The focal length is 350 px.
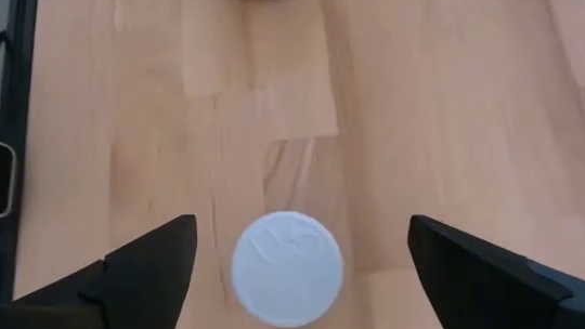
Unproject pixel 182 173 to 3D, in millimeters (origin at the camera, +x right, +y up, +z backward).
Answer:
(-65, -5, -206)

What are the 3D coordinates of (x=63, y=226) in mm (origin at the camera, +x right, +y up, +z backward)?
(-136, -37, -200)

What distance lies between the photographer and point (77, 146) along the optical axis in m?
0.212

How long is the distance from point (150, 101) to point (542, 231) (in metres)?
0.236

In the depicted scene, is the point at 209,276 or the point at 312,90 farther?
the point at 312,90

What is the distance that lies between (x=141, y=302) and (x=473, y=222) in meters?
0.179

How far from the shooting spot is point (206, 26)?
22.8 centimetres

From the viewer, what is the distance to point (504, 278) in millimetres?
71

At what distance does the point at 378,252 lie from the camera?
0.631 feet

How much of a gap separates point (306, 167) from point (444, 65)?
104 mm

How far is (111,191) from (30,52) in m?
0.118

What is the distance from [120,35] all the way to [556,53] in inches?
10.72

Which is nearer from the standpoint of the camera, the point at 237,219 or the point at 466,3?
the point at 237,219

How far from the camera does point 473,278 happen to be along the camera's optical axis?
7.9cm

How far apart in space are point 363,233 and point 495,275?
0.123 meters

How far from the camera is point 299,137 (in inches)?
8.22

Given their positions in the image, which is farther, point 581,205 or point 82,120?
point 82,120

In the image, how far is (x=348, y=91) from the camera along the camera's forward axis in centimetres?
21.5

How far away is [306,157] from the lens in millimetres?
206

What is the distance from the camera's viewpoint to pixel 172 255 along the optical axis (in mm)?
84

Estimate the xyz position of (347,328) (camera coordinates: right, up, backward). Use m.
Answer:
(0.028, -0.085, -0.184)
